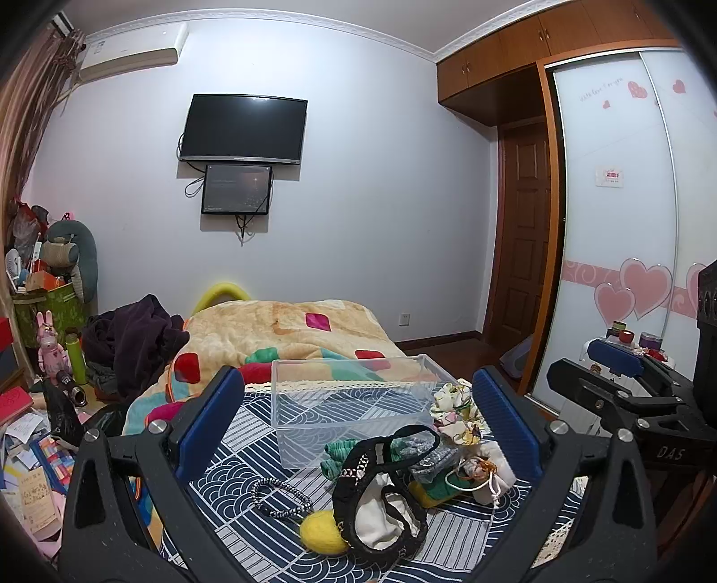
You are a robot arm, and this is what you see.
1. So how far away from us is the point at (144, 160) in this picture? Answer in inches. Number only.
43.5
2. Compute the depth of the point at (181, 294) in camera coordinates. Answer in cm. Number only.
138.5
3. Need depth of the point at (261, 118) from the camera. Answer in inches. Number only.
50.7
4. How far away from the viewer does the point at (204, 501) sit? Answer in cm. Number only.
18.2
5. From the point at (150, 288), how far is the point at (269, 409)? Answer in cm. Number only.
144.8
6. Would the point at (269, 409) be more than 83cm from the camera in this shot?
no
